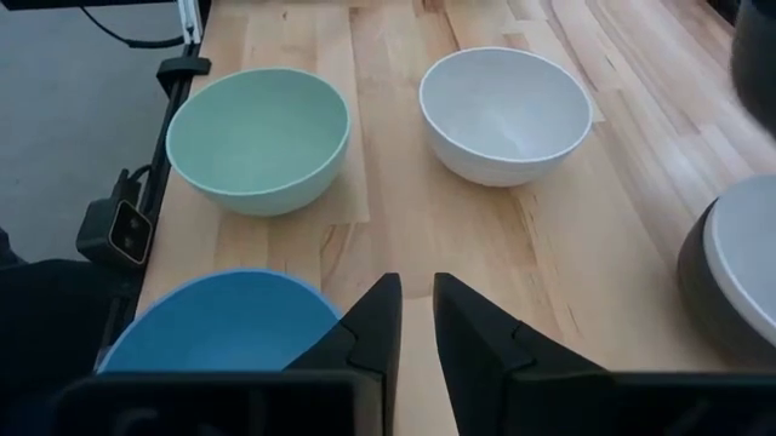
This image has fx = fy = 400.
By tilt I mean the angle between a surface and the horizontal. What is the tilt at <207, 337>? roughly 60°
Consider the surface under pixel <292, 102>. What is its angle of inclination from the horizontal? roughly 60°
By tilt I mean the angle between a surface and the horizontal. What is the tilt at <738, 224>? roughly 34°
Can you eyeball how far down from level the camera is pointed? roughly 56°
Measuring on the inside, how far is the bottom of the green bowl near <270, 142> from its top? roughly 6.3 centimeters
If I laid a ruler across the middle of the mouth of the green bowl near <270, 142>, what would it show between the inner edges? roughly 14.0 centimeters
